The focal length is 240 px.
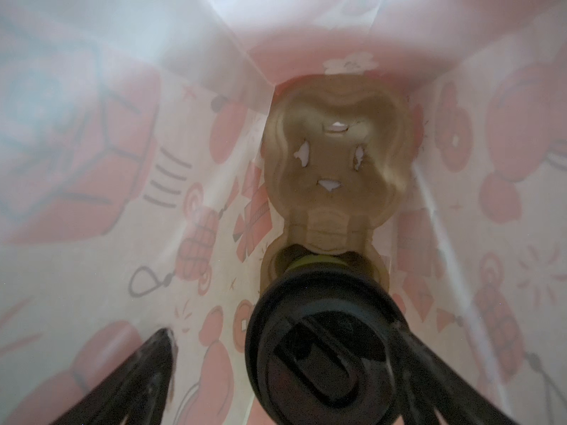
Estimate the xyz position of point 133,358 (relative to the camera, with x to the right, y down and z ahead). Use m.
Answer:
(-0.048, 0.044, 0.077)

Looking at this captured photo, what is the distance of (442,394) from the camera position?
0.222ft

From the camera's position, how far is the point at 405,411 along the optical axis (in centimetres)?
8.7

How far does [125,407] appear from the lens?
70 mm

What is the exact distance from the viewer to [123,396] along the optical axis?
6.8 cm

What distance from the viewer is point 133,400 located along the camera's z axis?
0.074 metres

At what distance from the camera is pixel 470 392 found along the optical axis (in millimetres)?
64

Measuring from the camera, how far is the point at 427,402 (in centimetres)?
7.8

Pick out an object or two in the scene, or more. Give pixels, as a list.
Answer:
- beige carrier (336, 165)
- black-lidded takeout coffee cup (320, 353)

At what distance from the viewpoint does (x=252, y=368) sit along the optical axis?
12.0 cm
